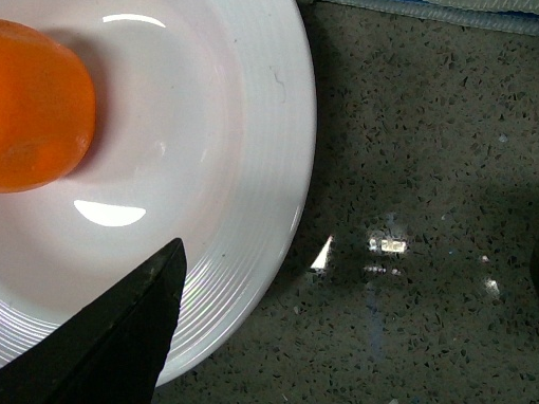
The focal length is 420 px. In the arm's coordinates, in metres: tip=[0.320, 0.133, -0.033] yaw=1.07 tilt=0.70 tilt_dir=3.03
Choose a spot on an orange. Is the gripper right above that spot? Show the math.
Orange: at (29, 107)
Going straight down, the gripper lands at: (388, 230)
Offset right in the image ≈ -0.130 m
Offset up in the image ≈ 0.045 m
Image right, in the arm's axes = (cos(yaw), sin(yaw)) = (cos(1.07), sin(1.07)) = (0.480, 0.877)
Image up, in the arm's axes = (-sin(yaw), cos(yaw)) = (-0.877, 0.480)
Move = offset right × image right + offset up × image up = -0.130 × (0.480, 0.877) + 0.045 × (-0.877, 0.480) = (-0.102, -0.092) m
New position = tip + move = (0.320, 0.133) + (-0.102, -0.092) = (0.218, 0.041) m
Length of the move = √((-0.102)² + (-0.092)²) = 0.137 m
Lined up (within 0.02 m)? 0.137 ≥ 0.02, so no
